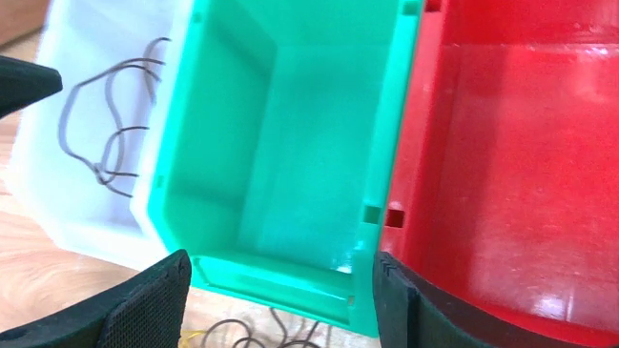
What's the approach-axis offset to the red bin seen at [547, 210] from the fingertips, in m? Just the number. 0.052
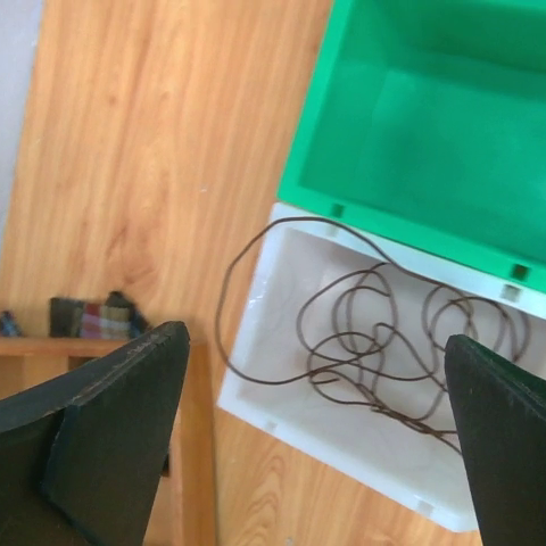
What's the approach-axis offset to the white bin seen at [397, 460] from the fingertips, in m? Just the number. 0.011
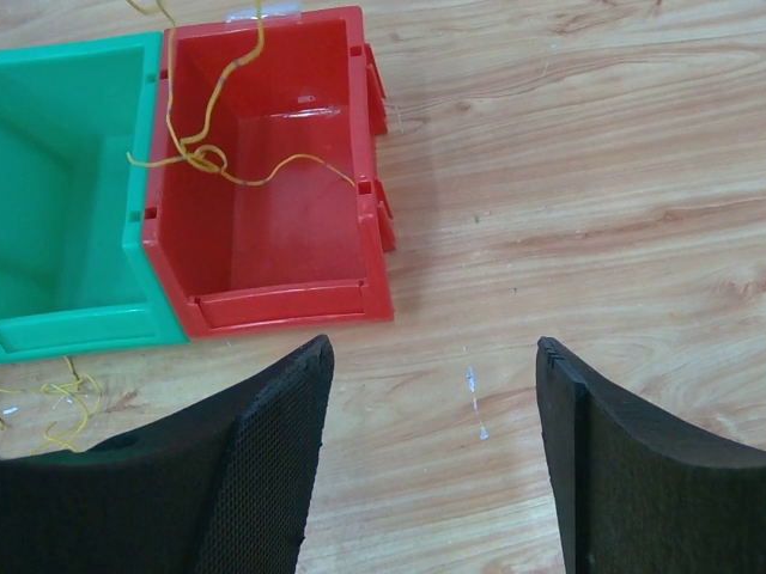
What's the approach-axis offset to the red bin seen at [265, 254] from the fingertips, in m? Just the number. 0.153
